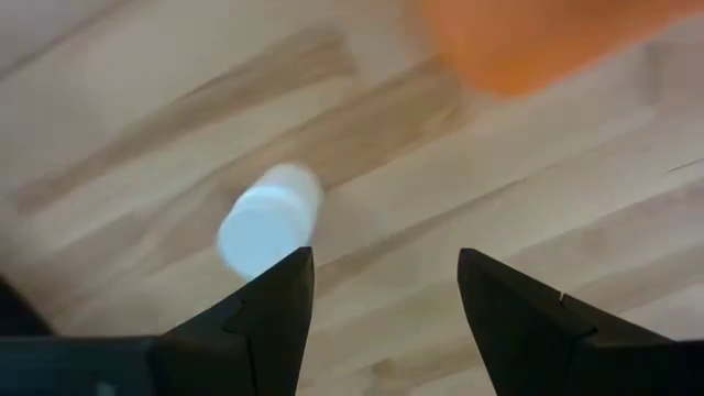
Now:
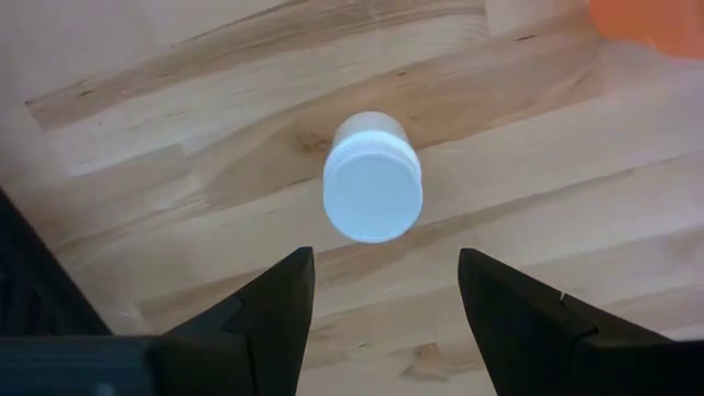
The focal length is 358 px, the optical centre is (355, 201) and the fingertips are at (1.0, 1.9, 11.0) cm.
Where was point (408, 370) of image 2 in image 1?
[371, 387]
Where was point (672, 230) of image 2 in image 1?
[574, 227]
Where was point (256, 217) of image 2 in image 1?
[206, 264]
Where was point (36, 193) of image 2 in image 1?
[25, 268]
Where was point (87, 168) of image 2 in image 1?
[63, 242]
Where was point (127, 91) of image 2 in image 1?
[84, 177]
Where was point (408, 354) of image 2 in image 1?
[367, 373]
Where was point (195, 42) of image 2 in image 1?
[131, 129]
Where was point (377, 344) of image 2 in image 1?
[337, 366]
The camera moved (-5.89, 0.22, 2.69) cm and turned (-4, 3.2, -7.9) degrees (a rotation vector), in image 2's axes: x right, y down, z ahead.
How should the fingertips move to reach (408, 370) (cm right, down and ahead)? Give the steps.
Match in image 1: (371, 387)
Lens distortion: small
Without the rotation = (371, 387) rotated by (4, -3.2, 7.9) degrees = (328, 356)
Shift in x = 328 - 408 = -80 px
Pixels from centre = 328 - 355 = -27 px
Depth = (focal length · move right - pixels from centre · move ahead) / shift = (358 · (-5.89) - (-27) · 2.69) / (-80) = (-2108.62 - (-72.63)) / (-80) = -2035.99 / (-80) = 25.4 cm
Right of the camera = (x - centre x) · depth / focal length = (408 - 355) · 25.4 / 358 = 3.8 cm
Down from the camera = (y - centre y) · depth / focal length = (370 - 201) · 25.4 / 358 = 12.0 cm
From the fingertips = (right, down, depth) - fingertips = (3.8, 12.0, 25.4) - (1.0, 1.9, 11.0) = (2.8, 10.1, 14.4) cm
Is that point where the fingertips would close? no
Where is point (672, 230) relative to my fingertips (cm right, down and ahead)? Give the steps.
Match in image 1: (574, 227)
Lens distortion: small
Without the rotation = (574, 227) rotated by (4, -3.2, 7.9) degrees = (543, 229)
Shift in x = 543 - 672 = -129 px
Pixels from centre = 543 - 355 = 188 px
Depth = (focal length · move right - pixels from centre · move ahead) / shift = (358 · (-5.89) - 188 · 2.69) / (-129) = (-2108.62 - 505.72) / (-129) = -2614.34 / (-129) = 20.3 cm
Right of the camera ≈ 18.3 cm
Down from the camera ≈ 1.7 cm
From the fingertips = (right, down, depth) - fingertips = (18.3, 1.7, 20.3) - (1.0, 1.9, 11.0) = (17.3, -0.2, 9.3) cm
Is that point where the fingertips would close? no
